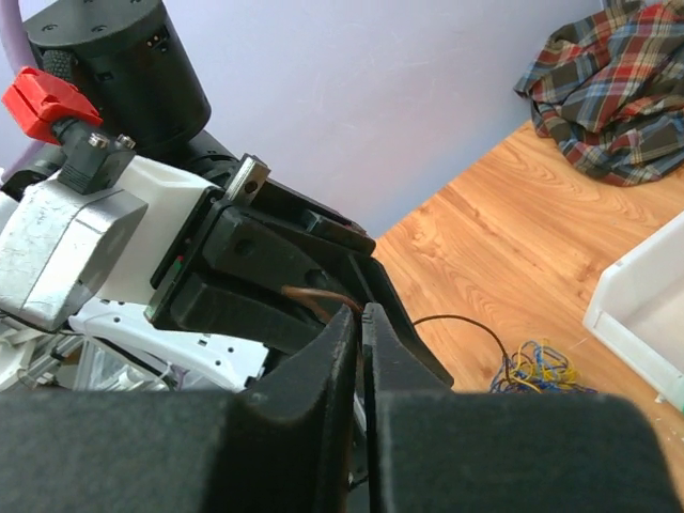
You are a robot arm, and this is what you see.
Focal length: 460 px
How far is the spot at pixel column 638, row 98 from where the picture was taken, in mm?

594

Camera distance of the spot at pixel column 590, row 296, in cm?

50.2

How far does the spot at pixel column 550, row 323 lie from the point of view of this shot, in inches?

20.0

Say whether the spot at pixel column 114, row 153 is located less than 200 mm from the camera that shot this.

yes

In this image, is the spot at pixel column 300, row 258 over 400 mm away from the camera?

no

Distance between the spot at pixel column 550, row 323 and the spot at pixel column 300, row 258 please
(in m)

0.416

